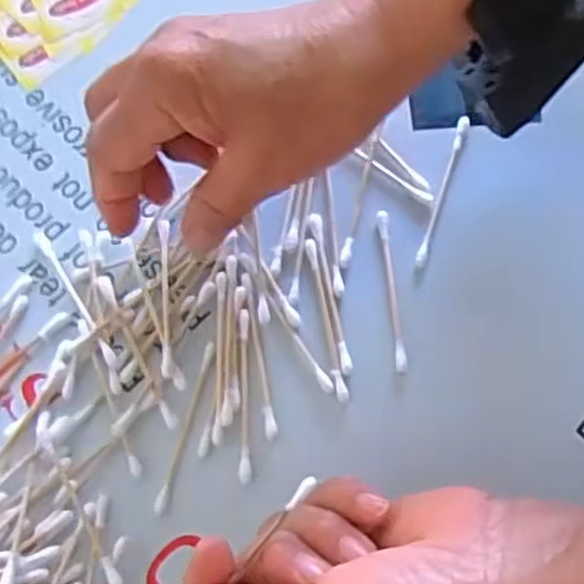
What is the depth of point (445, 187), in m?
0.350
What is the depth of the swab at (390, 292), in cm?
34.1
